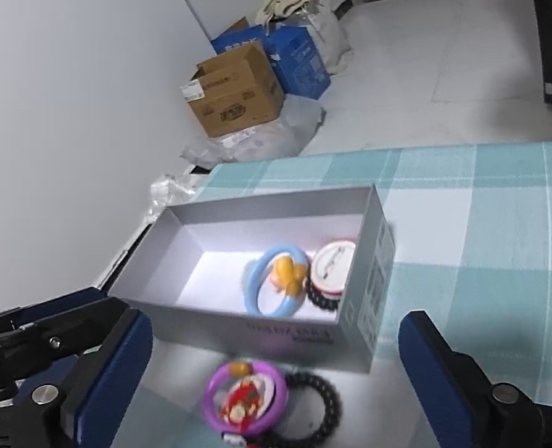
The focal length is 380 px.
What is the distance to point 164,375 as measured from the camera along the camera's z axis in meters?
0.26

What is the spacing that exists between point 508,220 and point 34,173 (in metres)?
1.03

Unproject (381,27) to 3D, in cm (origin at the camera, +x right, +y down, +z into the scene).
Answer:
(55.2, -102.3, 174.2)

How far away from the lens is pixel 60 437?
0.199 ft

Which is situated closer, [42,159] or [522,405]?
[522,405]

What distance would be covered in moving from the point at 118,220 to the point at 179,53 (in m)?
0.61

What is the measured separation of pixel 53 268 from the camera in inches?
36.55

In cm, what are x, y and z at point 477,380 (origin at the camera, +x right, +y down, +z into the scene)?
(4.7, 3.7, 7.5)

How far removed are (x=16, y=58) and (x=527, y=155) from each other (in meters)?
1.09

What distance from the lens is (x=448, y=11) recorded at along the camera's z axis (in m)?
1.59

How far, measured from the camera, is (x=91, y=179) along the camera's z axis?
39.46 inches

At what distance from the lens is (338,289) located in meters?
0.24

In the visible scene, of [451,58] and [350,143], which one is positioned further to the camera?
[451,58]

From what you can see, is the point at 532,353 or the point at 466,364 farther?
the point at 532,353

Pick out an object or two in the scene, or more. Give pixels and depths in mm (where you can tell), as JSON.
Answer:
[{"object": "grey box", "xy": [267, 333], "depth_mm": 198}, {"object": "counter", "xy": [514, 309], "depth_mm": 184}, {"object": "purple bracelet", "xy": [245, 401]}]

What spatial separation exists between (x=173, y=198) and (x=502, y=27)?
149.7cm

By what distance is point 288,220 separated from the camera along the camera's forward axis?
0.897 ft

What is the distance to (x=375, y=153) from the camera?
0.35 m
